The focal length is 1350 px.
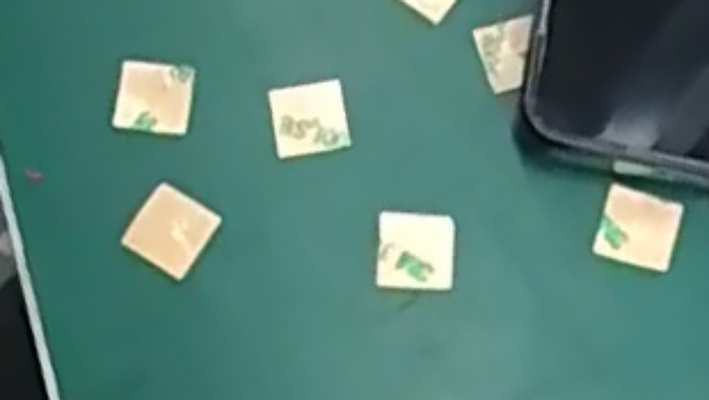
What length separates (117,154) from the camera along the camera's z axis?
28.3 cm

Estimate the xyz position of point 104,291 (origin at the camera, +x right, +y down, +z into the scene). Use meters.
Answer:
(-0.051, 0.019, 0.276)

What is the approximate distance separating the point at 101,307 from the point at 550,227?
0.093 m

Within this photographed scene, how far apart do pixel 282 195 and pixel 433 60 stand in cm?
4.3

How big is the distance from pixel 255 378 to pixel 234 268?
2.3cm

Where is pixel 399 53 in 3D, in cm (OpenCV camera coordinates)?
(1.0, -3.1, 28.7)

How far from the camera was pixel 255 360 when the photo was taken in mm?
272

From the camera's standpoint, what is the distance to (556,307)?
10.76 inches

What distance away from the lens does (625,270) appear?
27.4 cm

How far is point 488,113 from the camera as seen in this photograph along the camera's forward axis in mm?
283

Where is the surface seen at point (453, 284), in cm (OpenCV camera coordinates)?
(2.0, 1.7, 27.4)

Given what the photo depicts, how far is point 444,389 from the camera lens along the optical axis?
27.0 cm

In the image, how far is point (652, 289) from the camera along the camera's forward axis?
0.894 ft

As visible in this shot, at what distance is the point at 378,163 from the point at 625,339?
61 millimetres

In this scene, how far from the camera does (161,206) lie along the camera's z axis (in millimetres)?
279

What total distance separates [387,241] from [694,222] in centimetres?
6.2

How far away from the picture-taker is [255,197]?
0.279 m

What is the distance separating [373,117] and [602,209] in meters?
0.051
